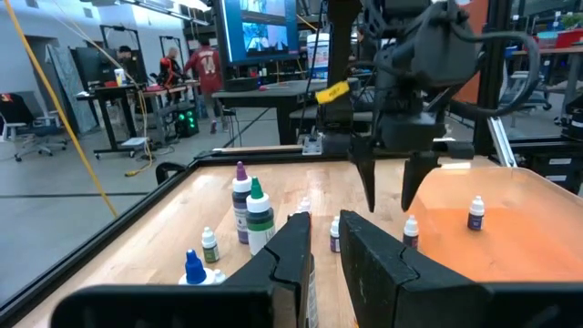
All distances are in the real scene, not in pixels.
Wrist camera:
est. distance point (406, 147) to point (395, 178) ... 324 mm
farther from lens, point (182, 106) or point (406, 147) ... Point (182, 106)
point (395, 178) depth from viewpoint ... 627 mm
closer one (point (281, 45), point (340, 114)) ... Point (340, 114)
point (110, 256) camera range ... 424 mm
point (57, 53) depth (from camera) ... 3812 mm
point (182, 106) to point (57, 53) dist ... 1656 mm
